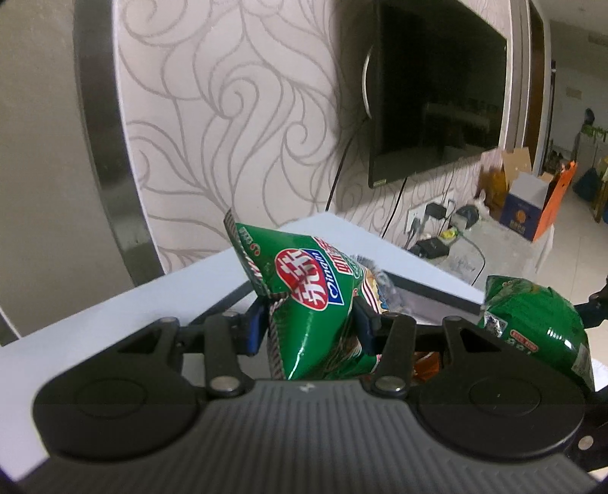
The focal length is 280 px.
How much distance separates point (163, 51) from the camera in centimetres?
31.6

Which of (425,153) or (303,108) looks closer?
(303,108)

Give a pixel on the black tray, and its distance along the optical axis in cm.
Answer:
[429,296], 26.2 cm

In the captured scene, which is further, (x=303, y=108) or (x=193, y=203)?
(x=303, y=108)

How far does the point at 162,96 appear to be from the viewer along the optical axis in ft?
1.15

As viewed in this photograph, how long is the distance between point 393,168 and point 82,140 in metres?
0.60

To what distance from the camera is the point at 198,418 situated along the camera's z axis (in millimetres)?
47

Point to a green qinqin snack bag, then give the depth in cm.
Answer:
[304, 300], 11.9 cm

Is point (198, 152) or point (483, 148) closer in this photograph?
point (198, 152)

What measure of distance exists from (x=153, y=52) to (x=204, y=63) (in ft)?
0.29

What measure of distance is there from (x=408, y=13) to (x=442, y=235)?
83.9cm

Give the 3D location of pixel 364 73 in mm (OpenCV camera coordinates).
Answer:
(109, -308, 468)

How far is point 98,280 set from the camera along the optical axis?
0.35 meters

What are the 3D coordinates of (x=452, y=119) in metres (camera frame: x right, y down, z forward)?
(0.421, -0.335, 0.695)

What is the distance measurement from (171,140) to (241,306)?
29.3 centimetres

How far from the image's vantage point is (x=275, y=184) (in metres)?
0.55

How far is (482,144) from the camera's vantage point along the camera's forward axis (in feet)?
2.95

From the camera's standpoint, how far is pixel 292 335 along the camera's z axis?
11.2cm

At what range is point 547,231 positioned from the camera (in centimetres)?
107.8
